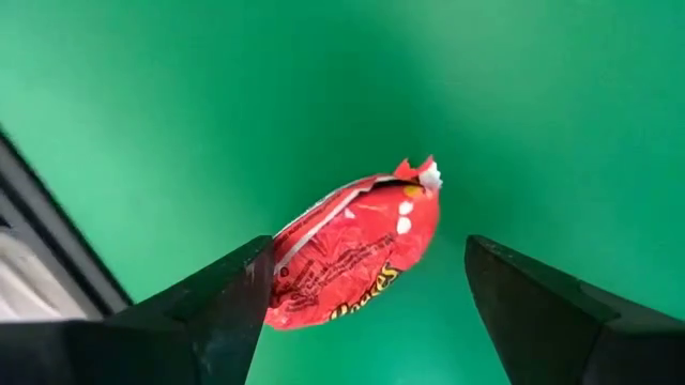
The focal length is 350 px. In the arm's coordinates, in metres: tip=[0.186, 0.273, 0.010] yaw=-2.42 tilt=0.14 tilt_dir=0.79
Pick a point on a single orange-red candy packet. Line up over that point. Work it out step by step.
Single orange-red candy packet: pixel (353, 257)
Spot straight below the gripper: (374, 250)
Error right in the picture ≈ -0.006 m
Error up in the picture ≈ 0.001 m
Picture right, in the arm's axes = (cos(yaw), sin(yaw)) = (cos(-2.42), sin(-2.42)) = (-0.751, -0.661)
Picture up, in the arm's axes = (-sin(yaw), cos(yaw)) = (0.661, -0.751)
Move = error right * picture right + error up * picture up = -0.006 * (-0.751, -0.661) + 0.001 * (0.661, -0.751) = (0.005, 0.003) m
New position = tip + move = (0.186, 0.273) + (0.005, 0.003) = (0.191, 0.276) m
Length of the move = sqrt(0.005^2 + 0.003^2) = 0.006 m
Lined up already (within 0.02 m)? 0.006 < 0.02, so yes
